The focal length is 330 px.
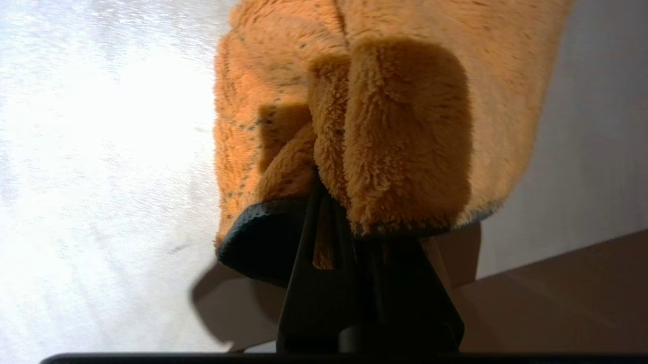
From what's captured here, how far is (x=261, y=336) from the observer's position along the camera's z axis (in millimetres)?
147

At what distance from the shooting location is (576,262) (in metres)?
0.178

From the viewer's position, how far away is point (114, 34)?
0.116 meters

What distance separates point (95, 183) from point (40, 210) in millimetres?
22

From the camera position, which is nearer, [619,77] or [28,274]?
[28,274]

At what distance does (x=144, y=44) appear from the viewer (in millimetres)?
119

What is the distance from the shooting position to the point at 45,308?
0.127m

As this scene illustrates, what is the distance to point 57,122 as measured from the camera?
118 mm

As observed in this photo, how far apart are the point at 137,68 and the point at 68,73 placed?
0.91 inches

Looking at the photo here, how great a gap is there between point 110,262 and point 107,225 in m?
0.015

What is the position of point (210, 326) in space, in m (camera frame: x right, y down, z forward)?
(-0.049, 0.062, 0.141)

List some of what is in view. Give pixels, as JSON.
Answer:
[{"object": "cloth", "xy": [395, 126]}]

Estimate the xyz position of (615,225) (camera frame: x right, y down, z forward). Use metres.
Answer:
(0.161, 0.024, 0.177)

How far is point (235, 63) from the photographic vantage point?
0.120m

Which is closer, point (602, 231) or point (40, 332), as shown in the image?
point (40, 332)

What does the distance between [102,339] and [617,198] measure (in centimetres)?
25.8

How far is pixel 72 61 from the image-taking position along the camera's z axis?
0.115 m
